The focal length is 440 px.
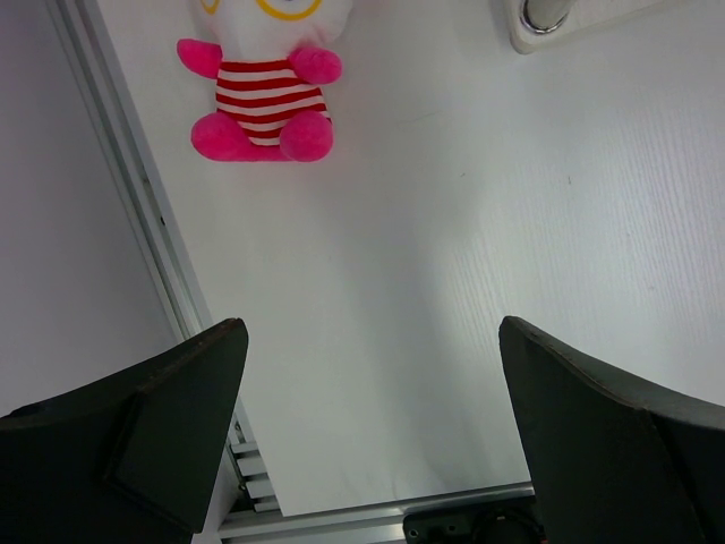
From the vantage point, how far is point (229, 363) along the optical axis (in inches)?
5.25

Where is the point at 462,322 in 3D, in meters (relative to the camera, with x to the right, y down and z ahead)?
(0.086, 0.045, 0.402)

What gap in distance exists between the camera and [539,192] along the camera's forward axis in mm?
368

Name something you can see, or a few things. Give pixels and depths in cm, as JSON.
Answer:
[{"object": "pink-limbed toy", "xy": [262, 96], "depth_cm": 31.9}]

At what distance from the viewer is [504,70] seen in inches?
13.84

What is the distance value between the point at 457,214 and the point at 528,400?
0.276m

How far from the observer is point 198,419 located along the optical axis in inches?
4.34

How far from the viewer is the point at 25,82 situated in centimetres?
38.1

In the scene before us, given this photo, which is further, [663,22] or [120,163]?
[120,163]

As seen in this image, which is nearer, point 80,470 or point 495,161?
point 80,470

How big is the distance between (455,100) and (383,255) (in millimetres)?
144

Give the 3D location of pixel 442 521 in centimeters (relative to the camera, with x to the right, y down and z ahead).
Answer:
(7.5, 25.2, 44.4)

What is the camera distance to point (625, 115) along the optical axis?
34.6 centimetres

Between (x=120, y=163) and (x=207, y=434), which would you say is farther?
(x=120, y=163)

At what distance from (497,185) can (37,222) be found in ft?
1.266

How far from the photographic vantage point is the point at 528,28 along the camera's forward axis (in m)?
0.285

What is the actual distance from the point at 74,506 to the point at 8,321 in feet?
1.122

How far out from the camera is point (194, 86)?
0.390m
